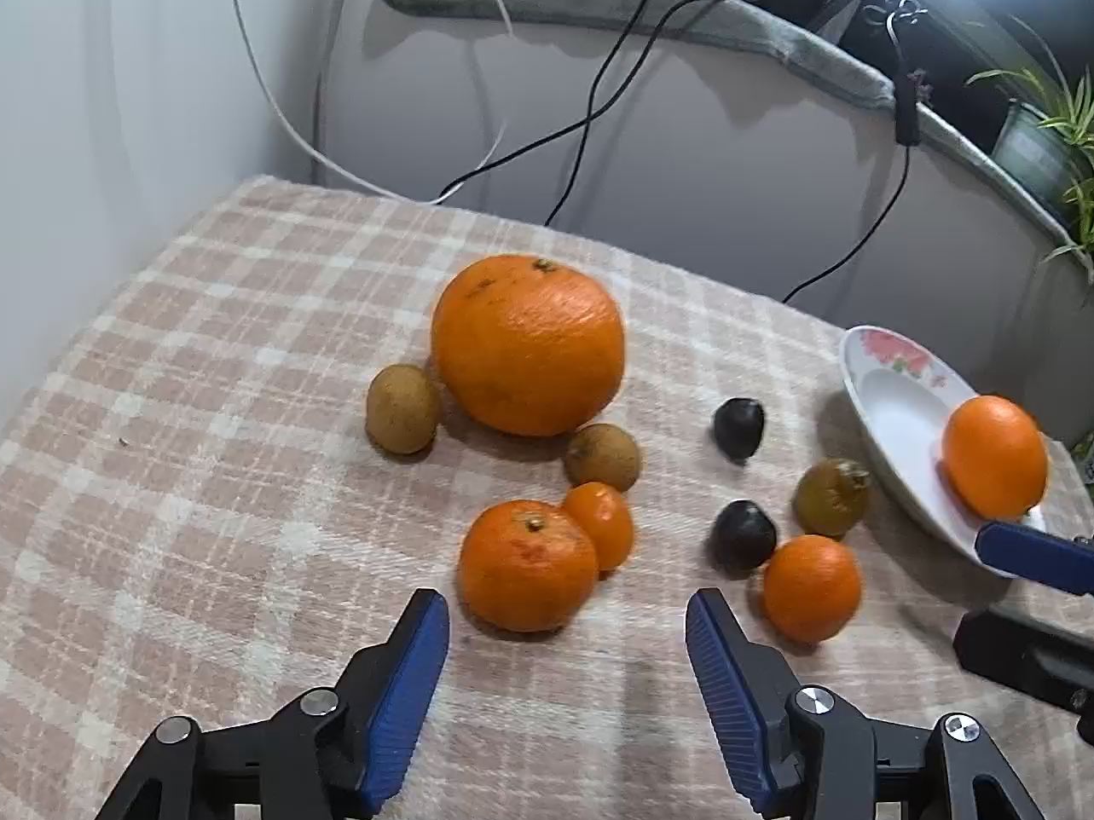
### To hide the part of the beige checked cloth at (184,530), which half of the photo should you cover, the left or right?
Left

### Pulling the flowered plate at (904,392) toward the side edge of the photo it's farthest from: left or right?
Left

